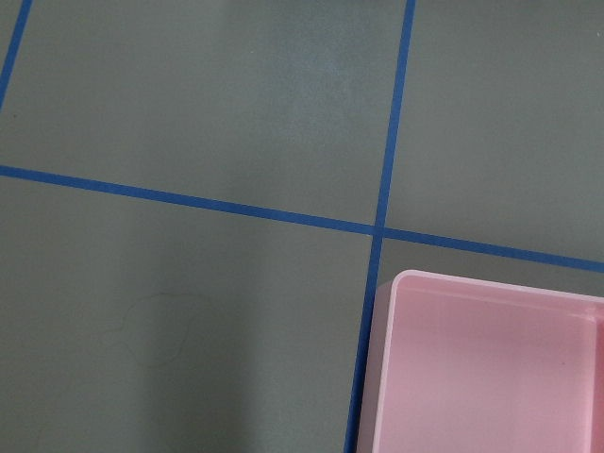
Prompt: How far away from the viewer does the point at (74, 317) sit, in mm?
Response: 418mm or so.

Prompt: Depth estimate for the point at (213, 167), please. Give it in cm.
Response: It's roughly 44.3cm from the lens.

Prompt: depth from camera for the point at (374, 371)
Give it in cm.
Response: That's 36.5cm.

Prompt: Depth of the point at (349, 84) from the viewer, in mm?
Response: Around 460mm.

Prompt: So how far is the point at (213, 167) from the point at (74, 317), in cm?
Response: roughly 19.7cm

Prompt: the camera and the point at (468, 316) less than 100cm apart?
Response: yes

